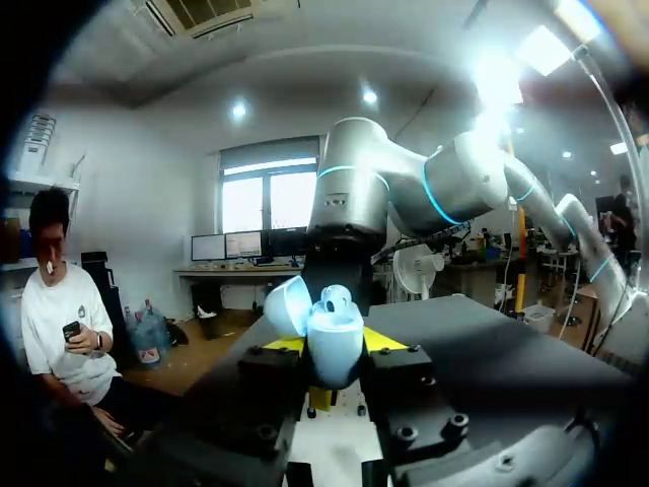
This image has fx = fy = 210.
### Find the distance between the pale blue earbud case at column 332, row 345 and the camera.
The depth is 9 centimetres.

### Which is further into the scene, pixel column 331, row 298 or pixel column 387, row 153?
My answer is pixel column 387, row 153.

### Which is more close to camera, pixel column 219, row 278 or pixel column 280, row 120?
Pixel column 280, row 120, it seems.

